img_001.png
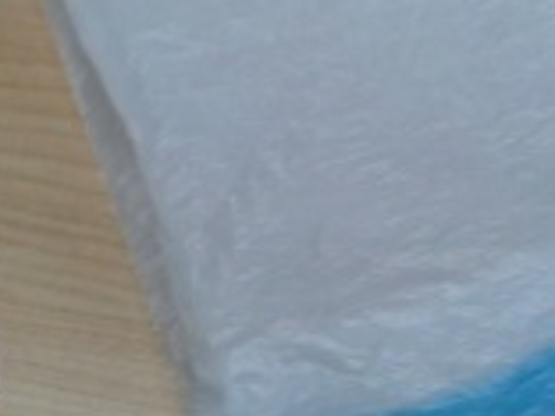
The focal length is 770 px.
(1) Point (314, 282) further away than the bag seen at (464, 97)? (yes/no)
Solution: no
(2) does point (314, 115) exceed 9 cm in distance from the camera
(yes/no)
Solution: yes
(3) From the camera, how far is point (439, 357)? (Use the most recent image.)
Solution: 16.3 cm
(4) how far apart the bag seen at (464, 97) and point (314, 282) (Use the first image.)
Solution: 7.3 cm
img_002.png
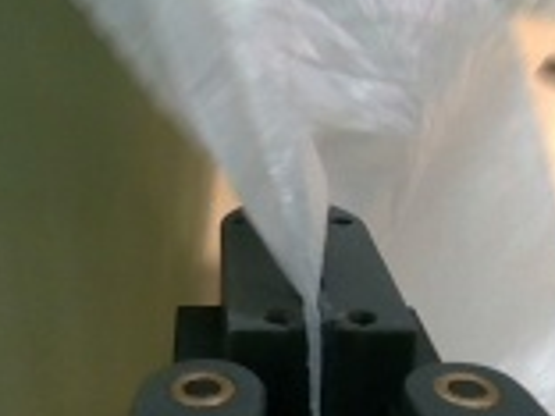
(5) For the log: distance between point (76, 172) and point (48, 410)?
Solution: 8.5 cm
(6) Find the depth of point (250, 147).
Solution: 9.9 cm
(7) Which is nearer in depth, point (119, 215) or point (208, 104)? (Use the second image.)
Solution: point (208, 104)
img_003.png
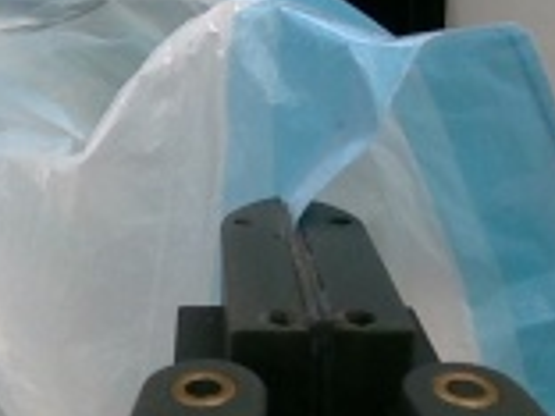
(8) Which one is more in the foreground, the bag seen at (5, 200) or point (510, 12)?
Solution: the bag seen at (5, 200)
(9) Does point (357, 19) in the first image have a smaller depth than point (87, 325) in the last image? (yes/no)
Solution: no
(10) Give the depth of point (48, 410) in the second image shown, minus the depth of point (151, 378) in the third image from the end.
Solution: 6.5 cm
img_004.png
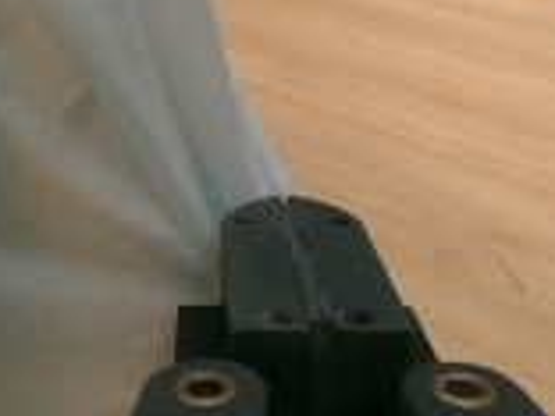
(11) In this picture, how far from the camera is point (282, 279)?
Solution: 9.5 cm
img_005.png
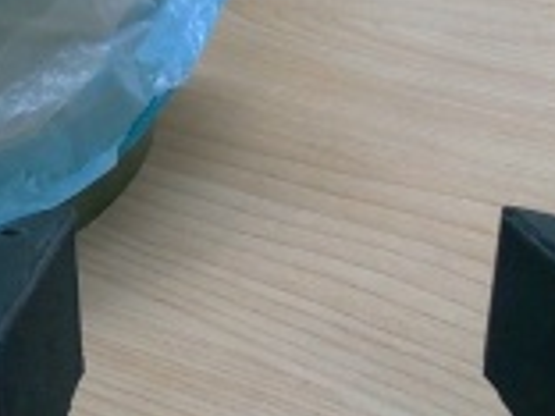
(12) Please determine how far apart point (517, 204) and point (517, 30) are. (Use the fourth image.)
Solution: 12.1 cm
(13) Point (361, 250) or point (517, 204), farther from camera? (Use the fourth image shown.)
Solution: point (517, 204)
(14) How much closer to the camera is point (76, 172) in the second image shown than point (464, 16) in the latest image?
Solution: 16.0 cm
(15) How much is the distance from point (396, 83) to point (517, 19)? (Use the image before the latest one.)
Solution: 7.9 cm
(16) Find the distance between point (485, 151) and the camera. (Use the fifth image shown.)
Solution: 26.7 cm
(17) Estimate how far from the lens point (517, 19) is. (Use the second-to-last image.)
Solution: 38.9 cm
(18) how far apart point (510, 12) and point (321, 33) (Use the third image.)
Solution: 190.7 cm
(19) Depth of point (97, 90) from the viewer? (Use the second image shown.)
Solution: 17.4 cm
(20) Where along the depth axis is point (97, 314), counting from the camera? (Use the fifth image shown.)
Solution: 23.1 cm
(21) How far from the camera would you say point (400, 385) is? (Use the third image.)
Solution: 8.0 cm
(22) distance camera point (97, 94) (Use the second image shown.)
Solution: 17.4 cm
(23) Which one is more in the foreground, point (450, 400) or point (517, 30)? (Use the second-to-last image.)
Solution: point (450, 400)
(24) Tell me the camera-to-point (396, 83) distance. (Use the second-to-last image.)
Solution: 35.7 cm
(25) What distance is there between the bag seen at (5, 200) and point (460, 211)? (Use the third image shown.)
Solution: 8.5 cm
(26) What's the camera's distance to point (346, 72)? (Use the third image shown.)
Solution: 12.8 cm
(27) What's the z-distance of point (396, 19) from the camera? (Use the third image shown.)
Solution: 167.8 cm
